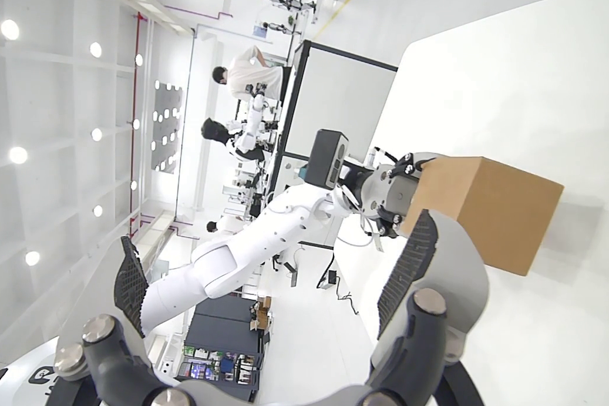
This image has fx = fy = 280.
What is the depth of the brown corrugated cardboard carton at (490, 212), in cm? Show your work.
Real size ~ 11.5 cm
Opposite edges: (417, 187), (545, 231)
Apparent size = sqrt((545 - 417)**2 + (231 - 187)**2) = 135 px
Distance = focal length * real size / apparent size = 280 * 11.5 / 135 = 23.9 cm
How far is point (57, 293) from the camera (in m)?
4.506
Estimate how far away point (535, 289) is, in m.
0.273
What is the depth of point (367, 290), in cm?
61.6
